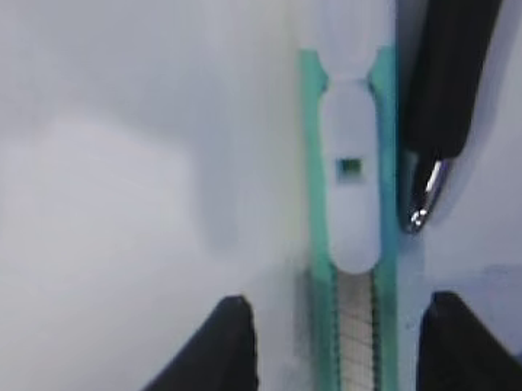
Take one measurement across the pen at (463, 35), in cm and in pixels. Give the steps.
Actual size: about 1.1 cm
Endpoints: (424, 26), (489, 42)
Size in the image = sqrt((489 - 424)^2 + (42 - 26)^2) = 67 px
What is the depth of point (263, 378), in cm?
14.5
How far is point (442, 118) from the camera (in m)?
0.116
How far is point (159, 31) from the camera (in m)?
0.121
